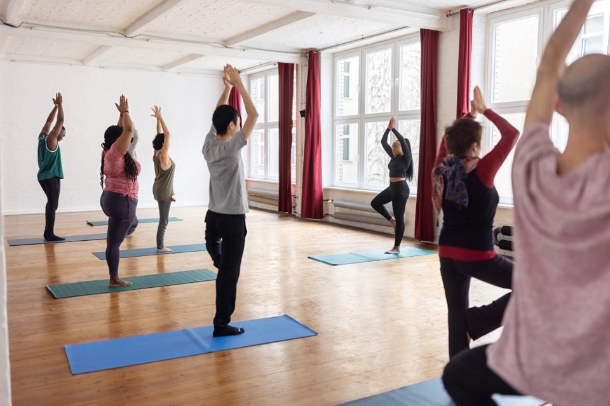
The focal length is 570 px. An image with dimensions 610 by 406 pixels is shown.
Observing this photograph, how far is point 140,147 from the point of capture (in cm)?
1148

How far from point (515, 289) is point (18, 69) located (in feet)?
36.2

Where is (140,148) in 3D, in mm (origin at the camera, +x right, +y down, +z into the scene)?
(-3307, -1096, 11469)

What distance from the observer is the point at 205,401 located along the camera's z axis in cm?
264

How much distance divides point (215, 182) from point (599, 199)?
259 cm

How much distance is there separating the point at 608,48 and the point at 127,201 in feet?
15.2

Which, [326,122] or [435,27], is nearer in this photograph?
[435,27]

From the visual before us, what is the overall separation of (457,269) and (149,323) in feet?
7.46

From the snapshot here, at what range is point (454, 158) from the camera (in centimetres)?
242

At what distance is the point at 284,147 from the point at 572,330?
9.46 meters

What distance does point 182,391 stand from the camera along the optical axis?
2766 millimetres

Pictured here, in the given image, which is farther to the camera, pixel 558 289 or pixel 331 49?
pixel 331 49

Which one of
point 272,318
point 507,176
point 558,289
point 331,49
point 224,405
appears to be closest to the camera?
point 558,289

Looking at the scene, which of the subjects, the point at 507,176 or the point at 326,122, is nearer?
the point at 507,176

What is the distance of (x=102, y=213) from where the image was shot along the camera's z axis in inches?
413

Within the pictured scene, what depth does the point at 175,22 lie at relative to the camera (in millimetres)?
7680

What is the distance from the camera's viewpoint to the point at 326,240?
24.6 feet

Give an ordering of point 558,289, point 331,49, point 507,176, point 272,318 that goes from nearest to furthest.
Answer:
point 558,289 → point 272,318 → point 507,176 → point 331,49

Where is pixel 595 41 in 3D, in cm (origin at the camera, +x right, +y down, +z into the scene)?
(286, -159, 562)

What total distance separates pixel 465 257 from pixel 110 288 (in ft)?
11.1

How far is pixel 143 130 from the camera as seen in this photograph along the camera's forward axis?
11.5 m

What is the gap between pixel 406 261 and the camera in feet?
20.0

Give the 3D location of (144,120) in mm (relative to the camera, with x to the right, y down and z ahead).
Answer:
(-3218, -1657, 11469)
